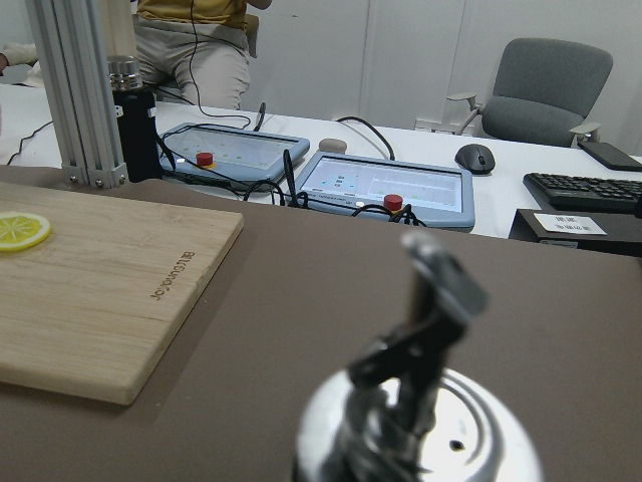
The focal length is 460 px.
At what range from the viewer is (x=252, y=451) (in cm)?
27.5

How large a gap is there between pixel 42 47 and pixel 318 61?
1.963 m

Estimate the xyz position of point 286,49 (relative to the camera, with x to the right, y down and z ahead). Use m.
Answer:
(-0.177, -0.938, 2.293)

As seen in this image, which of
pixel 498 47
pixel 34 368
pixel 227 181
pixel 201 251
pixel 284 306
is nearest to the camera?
pixel 34 368

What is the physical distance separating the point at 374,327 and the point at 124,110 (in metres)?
0.457

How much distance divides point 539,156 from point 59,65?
95.2 cm

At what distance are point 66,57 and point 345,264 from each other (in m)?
0.356

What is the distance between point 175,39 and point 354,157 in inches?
37.30

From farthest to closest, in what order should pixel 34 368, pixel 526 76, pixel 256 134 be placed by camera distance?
pixel 526 76 → pixel 256 134 → pixel 34 368

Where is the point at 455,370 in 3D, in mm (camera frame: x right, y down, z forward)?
(97, 95, 338)

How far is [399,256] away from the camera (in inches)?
18.34

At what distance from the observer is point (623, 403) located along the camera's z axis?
321 mm

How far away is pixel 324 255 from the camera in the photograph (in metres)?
0.459

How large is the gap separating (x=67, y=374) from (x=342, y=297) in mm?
213

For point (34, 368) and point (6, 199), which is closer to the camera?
point (34, 368)

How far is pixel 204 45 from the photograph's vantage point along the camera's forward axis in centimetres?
148.8

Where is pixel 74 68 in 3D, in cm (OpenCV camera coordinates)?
(-25.7, -17.7, 48.1)

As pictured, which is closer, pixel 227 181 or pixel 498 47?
pixel 227 181

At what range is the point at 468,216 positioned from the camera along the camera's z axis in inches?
27.69

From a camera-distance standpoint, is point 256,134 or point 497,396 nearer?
point 497,396

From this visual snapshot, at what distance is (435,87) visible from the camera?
226.4cm

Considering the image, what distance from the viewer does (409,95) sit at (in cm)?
230.6

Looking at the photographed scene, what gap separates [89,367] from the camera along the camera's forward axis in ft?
0.986
